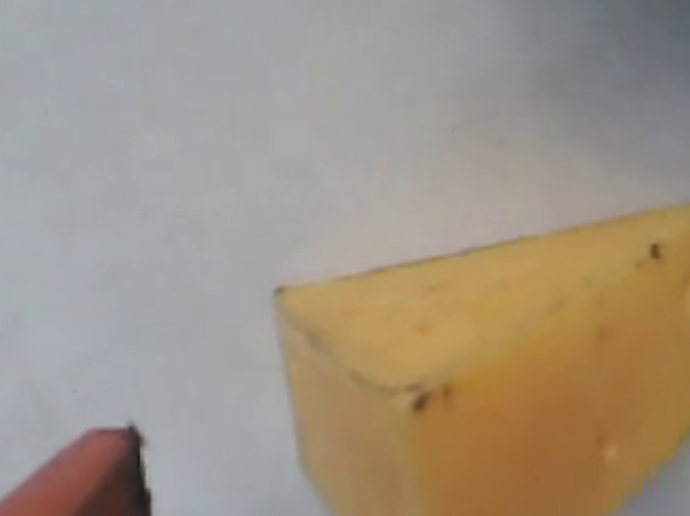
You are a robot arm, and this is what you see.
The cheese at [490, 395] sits 14 millimeters from the gripper's fingertips.
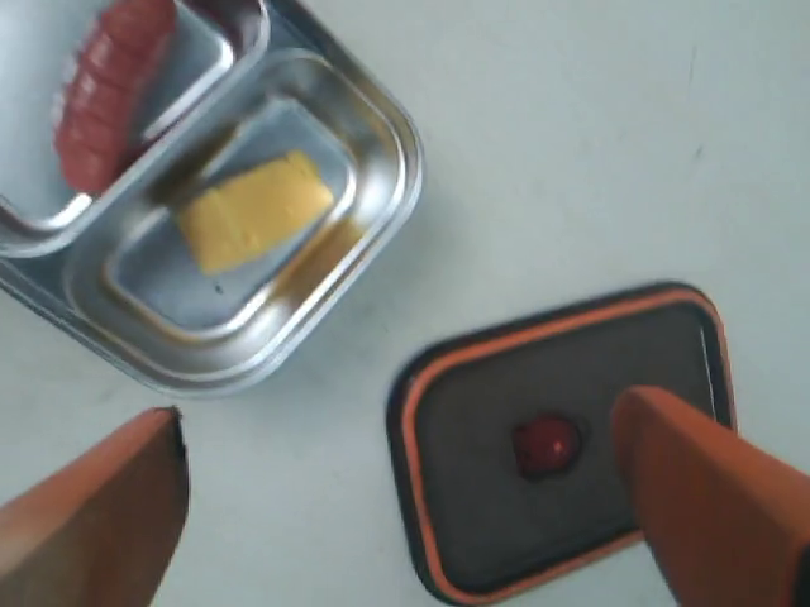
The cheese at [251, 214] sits 178 millimeters from the gripper's fingertips.
